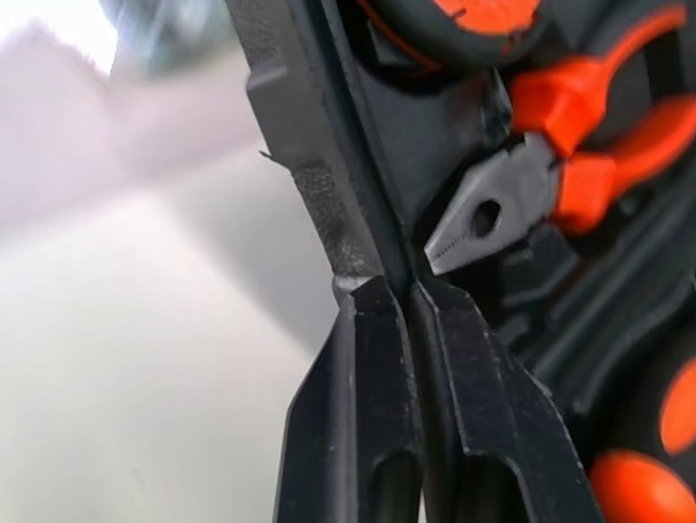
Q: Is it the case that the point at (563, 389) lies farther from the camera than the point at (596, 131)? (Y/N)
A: N
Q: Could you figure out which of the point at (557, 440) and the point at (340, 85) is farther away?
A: point at (340, 85)
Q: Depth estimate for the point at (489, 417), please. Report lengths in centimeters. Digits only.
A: 6.3
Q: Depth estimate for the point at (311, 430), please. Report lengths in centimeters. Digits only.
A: 6.3
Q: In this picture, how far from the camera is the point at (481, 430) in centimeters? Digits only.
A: 6.2
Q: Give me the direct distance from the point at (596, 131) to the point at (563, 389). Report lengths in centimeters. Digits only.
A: 6.8
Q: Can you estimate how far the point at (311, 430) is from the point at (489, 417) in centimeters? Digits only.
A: 2.0
